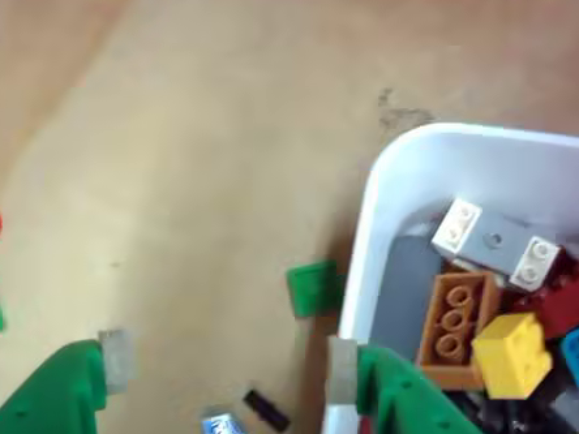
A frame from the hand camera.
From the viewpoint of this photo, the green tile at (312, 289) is 26.2 cm away.
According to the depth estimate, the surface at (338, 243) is 27.1 cm from the camera.
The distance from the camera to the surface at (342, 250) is 27.0 cm.
